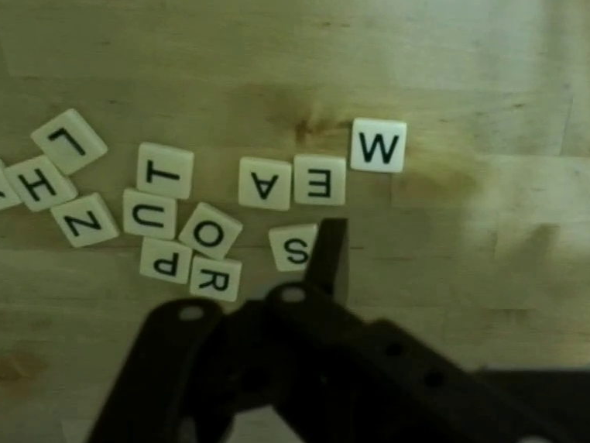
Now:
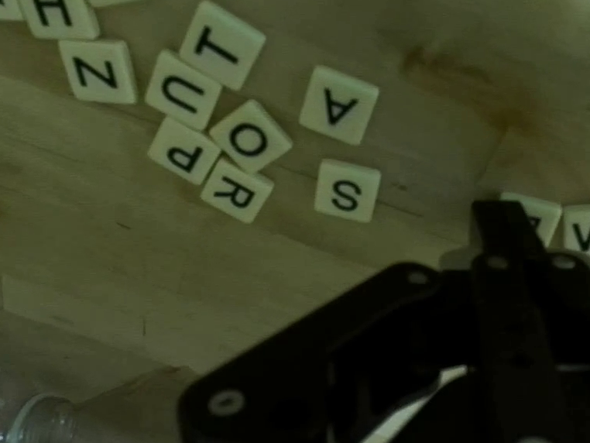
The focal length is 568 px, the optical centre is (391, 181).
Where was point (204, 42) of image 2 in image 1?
[151, 172]
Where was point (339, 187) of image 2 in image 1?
[289, 246]
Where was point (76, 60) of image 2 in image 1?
[66, 218]
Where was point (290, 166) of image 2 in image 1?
[247, 243]
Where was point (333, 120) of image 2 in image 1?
[264, 195]
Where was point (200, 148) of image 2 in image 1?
[176, 253]
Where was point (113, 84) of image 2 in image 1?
[98, 227]
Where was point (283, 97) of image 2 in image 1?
[222, 191]
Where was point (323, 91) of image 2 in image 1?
[250, 175]
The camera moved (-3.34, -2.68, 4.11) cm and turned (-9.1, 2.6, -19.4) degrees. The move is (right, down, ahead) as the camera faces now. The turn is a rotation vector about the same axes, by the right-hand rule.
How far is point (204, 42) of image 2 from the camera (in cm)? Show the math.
Match in image 1: (151, 172)
Lens distortion: small
With the camera's turn undone = (151, 172) rotated by (9.1, -2.6, 19.4) degrees = (147, -7)
Shift in x = 147 - 204 = -57 px
Pixels from centre = 147 - 391 = -244 px
Depth = (focal length · move right - pixels from centre · move ahead) / shift = (568 · (-3.34) - (-244) · 4.11) / (-57) = (-1897.12 - (-1002.84)) / (-57) = -894.28 / (-57) = 15.7 cm
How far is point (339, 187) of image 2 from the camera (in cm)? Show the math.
Match in image 1: (289, 246)
Lens distortion: small
With the camera's turn undone = (289, 246) rotated by (9.1, -2.6, 19.4) degrees = (262, 115)
Shift in x = 262 - 339 = -77 px
Pixels from centre = 262 - 391 = -129 px
Depth = (focal length · move right - pixels from centre · move ahead) / shift = (568 · (-3.34) - (-129) · 4.11) / (-77) = (-1897.12 - (-530.19)) / (-77) = -1366.93 / (-77) = 17.8 cm
